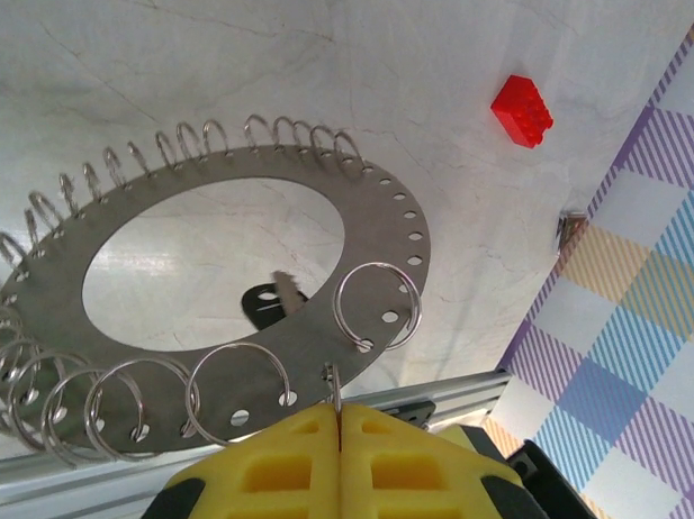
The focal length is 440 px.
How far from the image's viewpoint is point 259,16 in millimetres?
219

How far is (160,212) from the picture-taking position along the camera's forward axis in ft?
0.768

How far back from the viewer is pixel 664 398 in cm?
57.9

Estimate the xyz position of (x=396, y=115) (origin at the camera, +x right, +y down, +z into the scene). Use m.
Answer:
(0.034, -0.100, 0.306)

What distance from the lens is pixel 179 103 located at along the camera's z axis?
215 mm

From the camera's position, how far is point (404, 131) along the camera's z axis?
0.319m

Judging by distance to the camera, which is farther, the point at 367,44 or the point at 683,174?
the point at 683,174

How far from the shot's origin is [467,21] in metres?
0.306

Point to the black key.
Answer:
(270, 303)

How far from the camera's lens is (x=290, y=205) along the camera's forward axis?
0.286m

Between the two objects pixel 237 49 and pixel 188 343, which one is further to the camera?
pixel 188 343

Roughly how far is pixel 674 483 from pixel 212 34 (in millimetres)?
716

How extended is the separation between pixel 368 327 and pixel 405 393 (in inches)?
16.63

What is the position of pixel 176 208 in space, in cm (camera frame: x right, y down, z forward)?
(-9.3, -2.8, 23.9)

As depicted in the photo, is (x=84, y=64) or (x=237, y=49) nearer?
(x=84, y=64)

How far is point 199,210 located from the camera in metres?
0.248

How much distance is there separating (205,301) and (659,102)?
2.172ft

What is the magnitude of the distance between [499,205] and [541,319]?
32.6 centimetres
